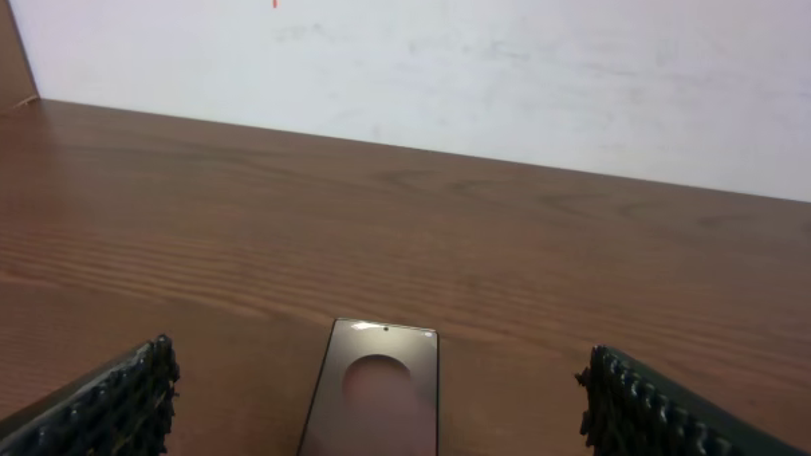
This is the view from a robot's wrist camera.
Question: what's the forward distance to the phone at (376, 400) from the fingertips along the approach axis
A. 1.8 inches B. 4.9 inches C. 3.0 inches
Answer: B

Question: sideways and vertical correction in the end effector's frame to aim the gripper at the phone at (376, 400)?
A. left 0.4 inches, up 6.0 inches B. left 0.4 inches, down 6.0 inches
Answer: B

